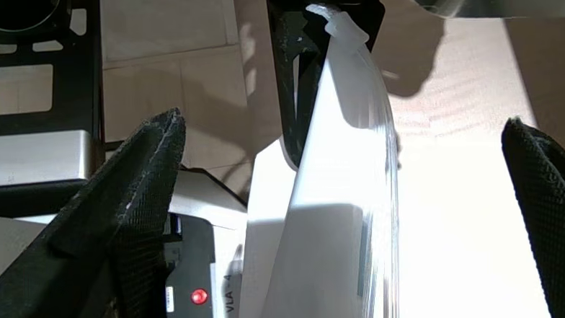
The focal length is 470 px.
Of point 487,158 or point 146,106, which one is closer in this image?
point 487,158

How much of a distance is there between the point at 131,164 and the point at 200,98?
122.6cm

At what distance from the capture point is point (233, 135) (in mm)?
1247

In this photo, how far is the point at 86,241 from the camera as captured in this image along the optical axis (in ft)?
0.251

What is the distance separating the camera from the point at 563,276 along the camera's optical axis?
0.084 metres

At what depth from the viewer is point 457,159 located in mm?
343

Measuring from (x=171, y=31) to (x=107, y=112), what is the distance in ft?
0.989

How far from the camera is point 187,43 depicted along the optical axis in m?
1.357

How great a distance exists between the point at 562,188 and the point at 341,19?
97 millimetres

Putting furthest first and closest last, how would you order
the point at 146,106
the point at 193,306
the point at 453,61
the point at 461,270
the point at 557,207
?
1. the point at 146,106
2. the point at 193,306
3. the point at 453,61
4. the point at 461,270
5. the point at 557,207

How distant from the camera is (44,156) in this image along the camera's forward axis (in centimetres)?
49.6

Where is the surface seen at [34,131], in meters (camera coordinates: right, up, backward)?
(-0.265, 0.030, -0.506)

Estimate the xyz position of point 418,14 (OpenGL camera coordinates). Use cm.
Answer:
(11.3, 12.1, -37.6)

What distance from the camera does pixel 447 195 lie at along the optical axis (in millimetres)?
337

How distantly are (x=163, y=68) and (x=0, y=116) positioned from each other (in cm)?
84.9

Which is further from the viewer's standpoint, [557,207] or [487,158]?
[487,158]

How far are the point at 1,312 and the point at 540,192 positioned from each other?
96 mm

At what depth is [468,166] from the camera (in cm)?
34.1

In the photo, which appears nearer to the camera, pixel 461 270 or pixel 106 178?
pixel 106 178

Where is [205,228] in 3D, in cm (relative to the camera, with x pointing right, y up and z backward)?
(-14.4, -13.1, -89.2)

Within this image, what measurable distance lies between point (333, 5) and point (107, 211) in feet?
0.369

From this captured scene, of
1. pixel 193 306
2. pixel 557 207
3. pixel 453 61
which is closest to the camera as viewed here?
pixel 557 207

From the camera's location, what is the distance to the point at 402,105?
0.356 metres
